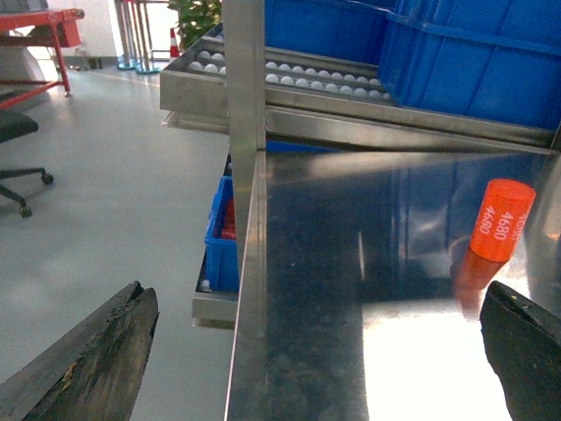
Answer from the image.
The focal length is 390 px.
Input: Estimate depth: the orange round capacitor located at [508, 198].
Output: It's about 41.1 cm away.
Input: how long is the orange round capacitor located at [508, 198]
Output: About 9.2 cm.
